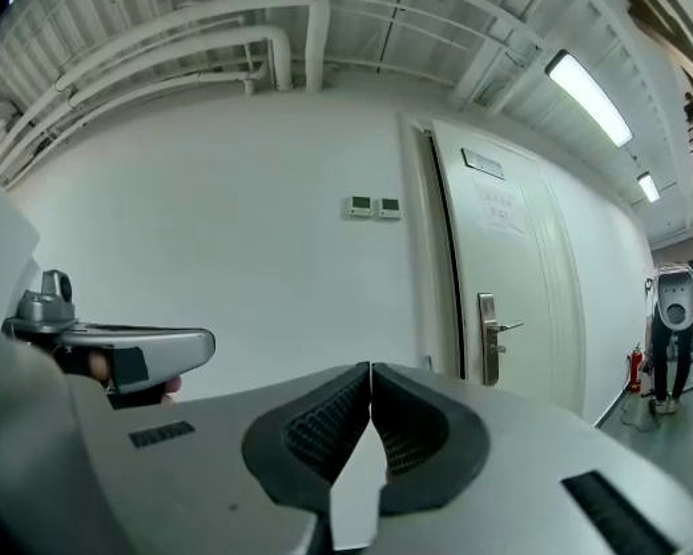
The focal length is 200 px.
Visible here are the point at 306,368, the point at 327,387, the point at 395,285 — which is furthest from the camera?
the point at 395,285

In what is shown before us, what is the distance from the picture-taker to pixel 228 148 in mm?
713

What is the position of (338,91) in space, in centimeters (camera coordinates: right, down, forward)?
(-7.2, -101.9, 84.8)

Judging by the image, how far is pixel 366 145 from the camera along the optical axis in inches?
31.18

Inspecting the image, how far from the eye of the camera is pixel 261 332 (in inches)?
24.35

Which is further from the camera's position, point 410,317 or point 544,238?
point 544,238

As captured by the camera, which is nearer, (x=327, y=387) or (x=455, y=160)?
(x=327, y=387)

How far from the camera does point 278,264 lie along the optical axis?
662mm

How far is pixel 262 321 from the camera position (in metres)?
0.625

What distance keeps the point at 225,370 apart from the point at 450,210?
1.017 m

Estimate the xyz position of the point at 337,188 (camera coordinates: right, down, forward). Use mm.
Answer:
(-41, -345, 736)

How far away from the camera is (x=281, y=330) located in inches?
24.67

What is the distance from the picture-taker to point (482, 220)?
716mm

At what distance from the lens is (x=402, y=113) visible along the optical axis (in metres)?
0.858

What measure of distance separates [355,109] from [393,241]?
29.30 inches

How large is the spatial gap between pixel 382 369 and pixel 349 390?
21mm

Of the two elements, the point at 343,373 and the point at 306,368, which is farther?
the point at 306,368

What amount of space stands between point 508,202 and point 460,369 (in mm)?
841

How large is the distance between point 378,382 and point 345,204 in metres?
0.713

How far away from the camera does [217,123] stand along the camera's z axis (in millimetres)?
731

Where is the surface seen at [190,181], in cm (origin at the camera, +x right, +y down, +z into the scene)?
(-64.8, -37.5, 67.1)

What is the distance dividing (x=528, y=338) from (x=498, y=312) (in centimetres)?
26.3

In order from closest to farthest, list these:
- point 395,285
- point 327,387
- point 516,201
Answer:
point 327,387 < point 395,285 < point 516,201
